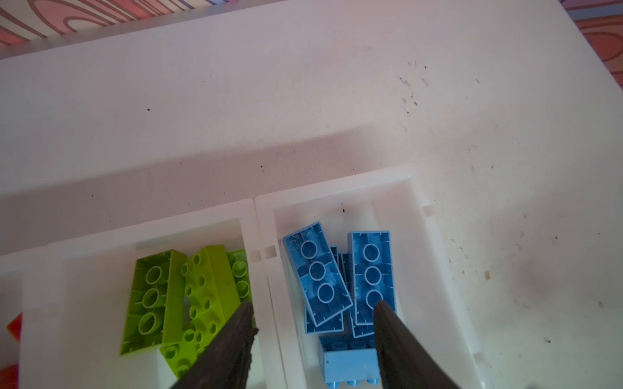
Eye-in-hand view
> Which side of the image centre has room free of the lime green lego at [156, 295], right or left?
Right
> If x were measured leftward from the right edge, which of the small open-topped white plastic bin at [66, 282] and the image centre would have the higher x, the object or the centre?
The object
> If the lime green lego at [156, 295] were dragged vertically to the bottom of the photo, would the bottom-left quarter contain it?
Yes
